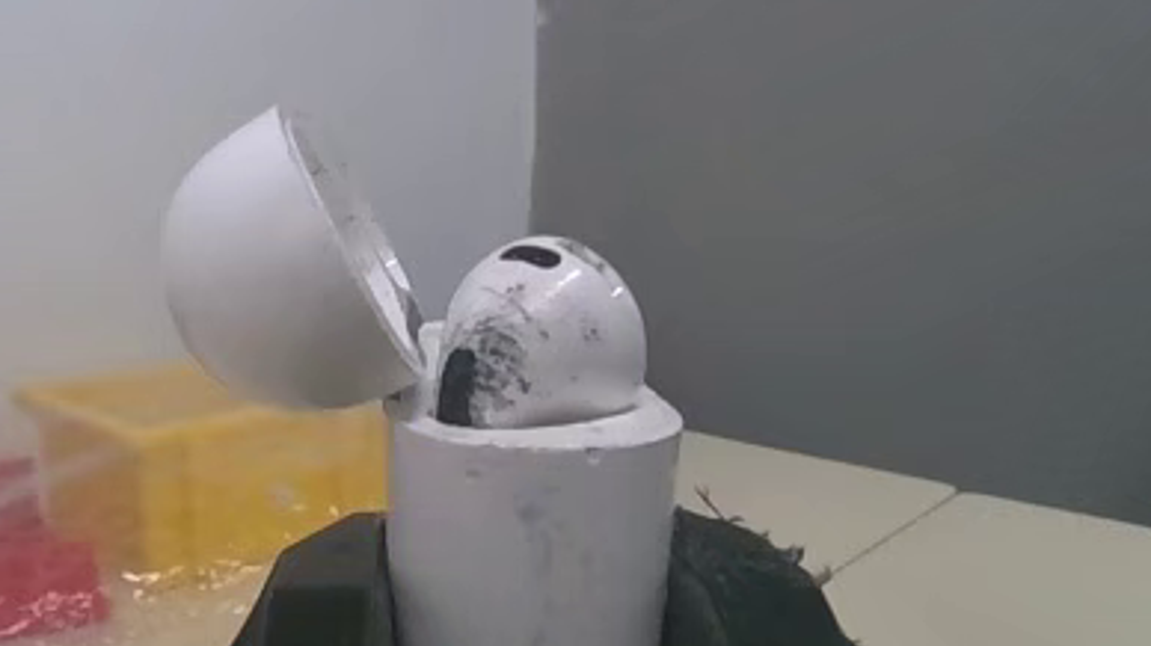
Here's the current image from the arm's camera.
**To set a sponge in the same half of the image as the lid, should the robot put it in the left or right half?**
left

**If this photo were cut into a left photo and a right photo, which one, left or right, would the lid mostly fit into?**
left

